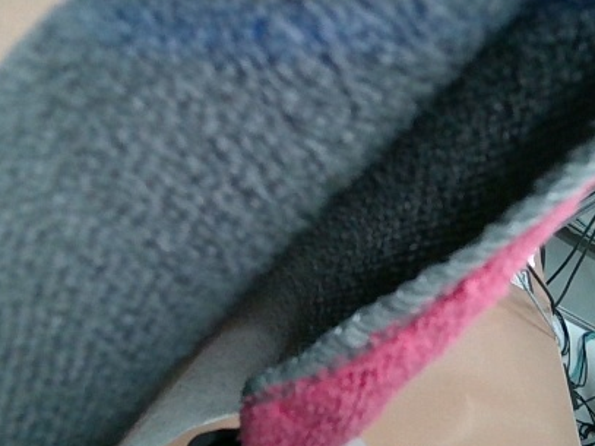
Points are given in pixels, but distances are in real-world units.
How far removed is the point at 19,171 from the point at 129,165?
0.044 ft

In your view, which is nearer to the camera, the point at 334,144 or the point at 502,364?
the point at 334,144

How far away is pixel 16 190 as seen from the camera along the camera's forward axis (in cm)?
7.0

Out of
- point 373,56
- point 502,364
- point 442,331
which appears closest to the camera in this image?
point 373,56

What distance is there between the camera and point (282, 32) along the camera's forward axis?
6.1 cm

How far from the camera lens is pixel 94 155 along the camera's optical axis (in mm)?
67

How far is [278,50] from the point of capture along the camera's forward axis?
0.062m

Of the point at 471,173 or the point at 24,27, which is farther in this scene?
the point at 24,27

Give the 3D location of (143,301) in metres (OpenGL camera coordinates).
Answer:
(-0.021, -0.011, -0.078)

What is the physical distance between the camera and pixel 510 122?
6.9cm

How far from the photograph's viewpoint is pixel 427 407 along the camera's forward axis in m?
0.671

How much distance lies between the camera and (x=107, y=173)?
0.068m

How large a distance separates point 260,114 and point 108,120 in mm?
17

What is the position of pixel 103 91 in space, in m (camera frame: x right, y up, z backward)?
(-0.022, 0.015, -0.064)

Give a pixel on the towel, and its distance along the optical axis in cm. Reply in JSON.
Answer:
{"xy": [285, 157], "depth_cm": 6.8}

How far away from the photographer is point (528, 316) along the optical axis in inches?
35.27

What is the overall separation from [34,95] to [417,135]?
0.152ft

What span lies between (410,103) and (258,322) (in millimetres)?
55
